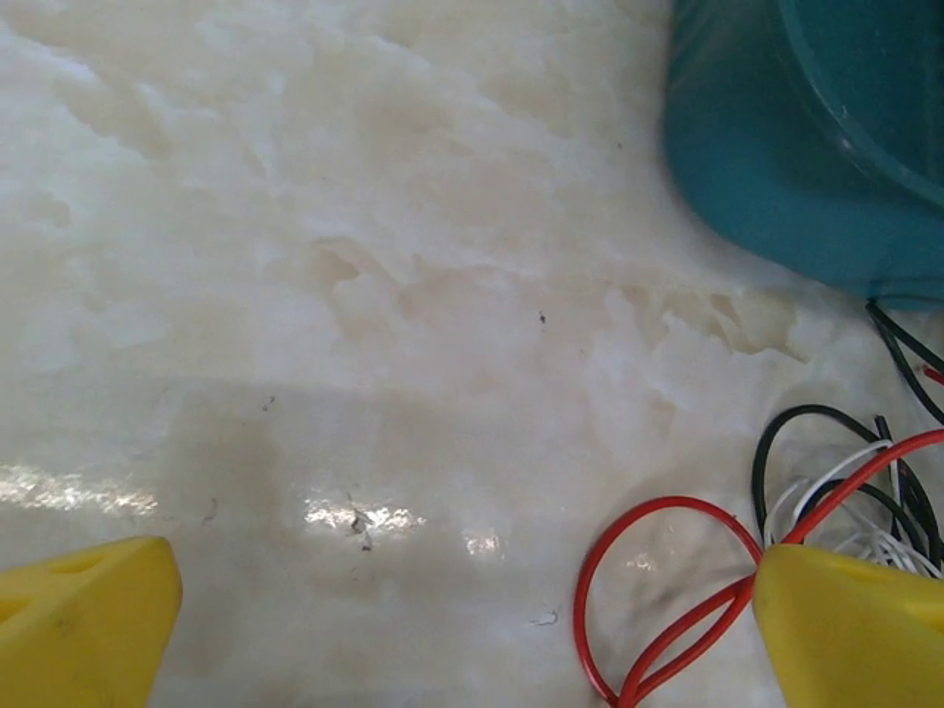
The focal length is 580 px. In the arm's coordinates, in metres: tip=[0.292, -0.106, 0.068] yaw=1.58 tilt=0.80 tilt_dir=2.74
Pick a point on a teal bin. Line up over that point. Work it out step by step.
Teal bin: at (804, 126)
Where the gripper would land: (380, 551)
Gap right in the picture ≈ 0.088 m
Gap up in the picture ≈ 0.103 m
Picture right, in the arm's axes = (cos(yaw), sin(yaw)) = (cos(1.58), sin(1.58)) = (-0.009, 1.000)
Picture up, in the arm's axes = (-sin(yaw), cos(yaw)) = (-1.000, -0.009)
Move = gap right × picture right + gap up × picture up = 0.088 × (-0.009, 1.000) + 0.103 × (-1.000, -0.009) = (-0.104, 0.087) m
New position = tip + move = (0.292, -0.106) + (-0.104, 0.087) = (0.188, -0.019) m
Length of the move = √((-0.104)² + 0.087²) = 0.136 m
Lined up to begin with (within 0.02 m)? 0.136 ≥ 0.02, so no
